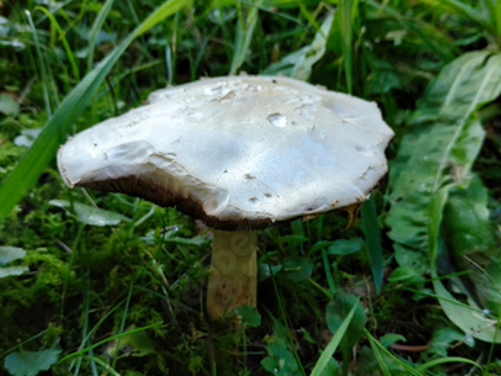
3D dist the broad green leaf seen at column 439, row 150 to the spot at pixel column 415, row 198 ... 0.024 m
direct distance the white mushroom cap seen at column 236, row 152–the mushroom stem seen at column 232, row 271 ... 0.053 m
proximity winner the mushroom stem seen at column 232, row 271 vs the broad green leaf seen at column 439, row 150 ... the mushroom stem
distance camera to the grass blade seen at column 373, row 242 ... 0.203 m
